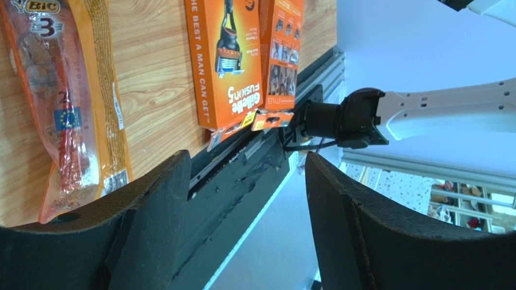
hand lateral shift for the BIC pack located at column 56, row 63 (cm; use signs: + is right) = -10.5
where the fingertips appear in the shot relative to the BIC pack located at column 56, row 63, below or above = below
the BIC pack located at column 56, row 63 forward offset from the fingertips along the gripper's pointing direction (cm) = 5.1
